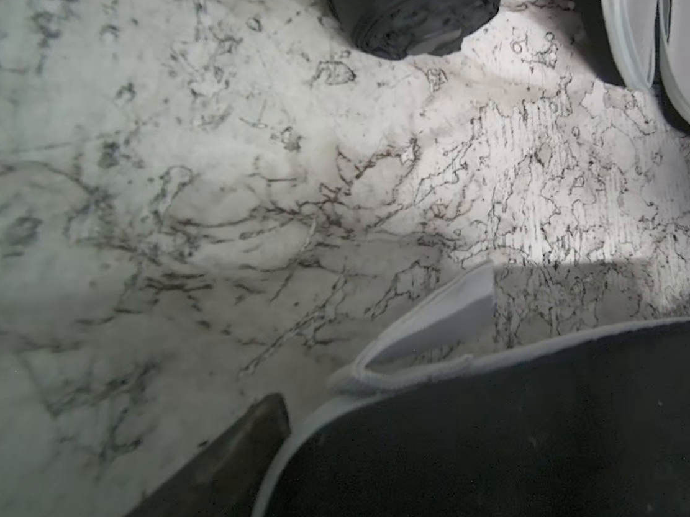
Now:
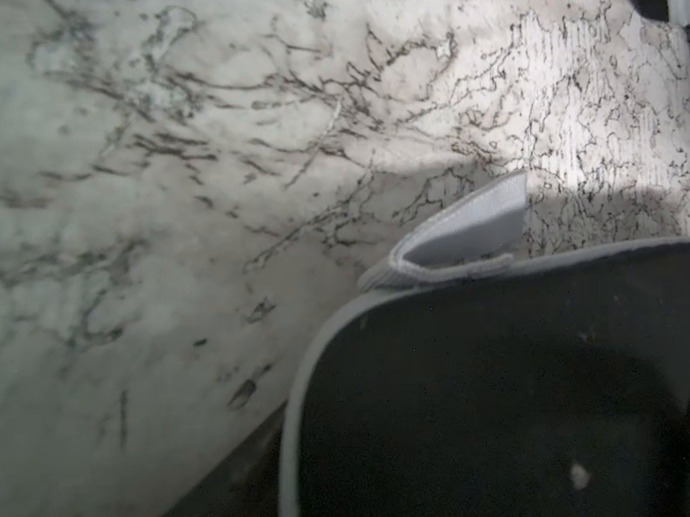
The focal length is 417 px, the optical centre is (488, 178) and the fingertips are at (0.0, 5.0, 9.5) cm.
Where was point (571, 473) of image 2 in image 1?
out of view
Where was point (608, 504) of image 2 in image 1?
out of view
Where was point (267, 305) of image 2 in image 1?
[257, 405]
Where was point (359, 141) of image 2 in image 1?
[333, 250]
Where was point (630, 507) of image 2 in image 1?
out of view
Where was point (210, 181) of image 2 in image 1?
[207, 307]
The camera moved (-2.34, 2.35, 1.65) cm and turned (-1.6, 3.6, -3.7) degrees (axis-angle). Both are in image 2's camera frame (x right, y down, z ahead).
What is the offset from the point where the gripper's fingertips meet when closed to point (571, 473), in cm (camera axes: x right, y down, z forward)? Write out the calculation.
Match in image 1: out of view, so can't triangulate
Estimated depth ≈ 7.5 cm
Right of the camera ≈ 1.5 cm
Down from the camera ≈ 5.0 cm
Offset = (right, down, depth) − fingertips = (1.5, 5.0, 7.5) − (0.0, 5.0, 9.5) = (1.5, 0.0, -2.0) cm
Would the fingertips close on that exact spot? yes
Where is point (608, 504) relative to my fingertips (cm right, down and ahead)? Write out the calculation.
Match in image 1: out of view, so can't triangulate
Estimated depth ≈ 7.5 cm
Right of the camera ≈ 2.2 cm
Down from the camera ≈ 5.5 cm
Offset = (right, down, depth) − fingertips = (2.2, 5.5, 7.5) − (0.0, 5.0, 9.5) = (2.2, 0.5, -2.0) cm
Would the fingertips close on that exact spot? maybe
